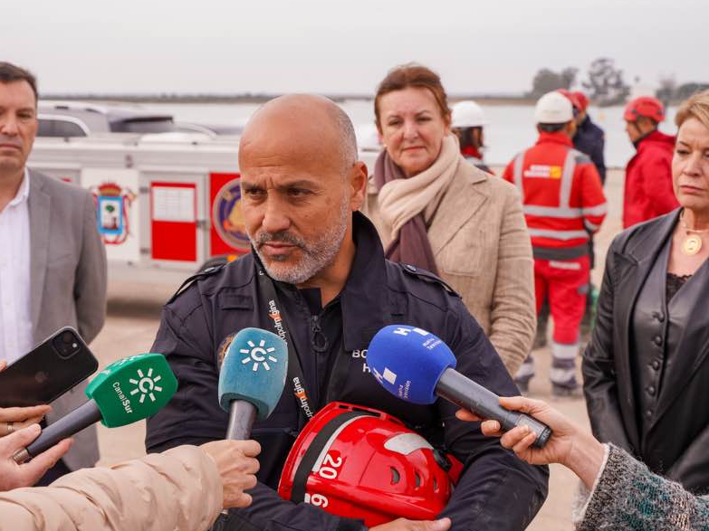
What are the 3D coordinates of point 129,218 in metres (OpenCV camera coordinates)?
(-2.13, -0.45, 8.80)

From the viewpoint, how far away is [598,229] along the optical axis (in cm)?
717

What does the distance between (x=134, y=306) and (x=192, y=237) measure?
6.12ft

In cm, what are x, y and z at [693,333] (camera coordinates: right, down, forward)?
(108, 22, 301)

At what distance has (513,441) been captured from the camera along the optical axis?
183 centimetres

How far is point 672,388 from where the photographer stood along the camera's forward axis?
303 cm

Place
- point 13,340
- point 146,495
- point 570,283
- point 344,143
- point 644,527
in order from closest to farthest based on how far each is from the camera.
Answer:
point 146,495
point 644,527
point 344,143
point 13,340
point 570,283

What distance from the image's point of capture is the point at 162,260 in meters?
8.78

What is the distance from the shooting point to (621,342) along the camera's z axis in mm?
3219

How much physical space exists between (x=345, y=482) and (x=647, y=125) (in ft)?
21.9

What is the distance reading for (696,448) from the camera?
9.81 ft

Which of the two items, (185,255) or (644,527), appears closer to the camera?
(644,527)

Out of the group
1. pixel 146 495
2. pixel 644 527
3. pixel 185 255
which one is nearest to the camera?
pixel 146 495

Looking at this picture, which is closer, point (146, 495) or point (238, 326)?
point (146, 495)

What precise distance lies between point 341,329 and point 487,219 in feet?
5.11

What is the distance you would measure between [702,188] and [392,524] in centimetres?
184

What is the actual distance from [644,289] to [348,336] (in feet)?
4.74

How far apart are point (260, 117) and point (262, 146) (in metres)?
0.08

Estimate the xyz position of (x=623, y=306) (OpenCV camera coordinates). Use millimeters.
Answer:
(924, 140, 3242)

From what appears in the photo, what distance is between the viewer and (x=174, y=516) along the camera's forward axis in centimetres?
166

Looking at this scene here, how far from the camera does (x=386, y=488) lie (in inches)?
77.5

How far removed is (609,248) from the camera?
3.45m

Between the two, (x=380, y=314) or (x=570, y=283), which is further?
(x=570, y=283)
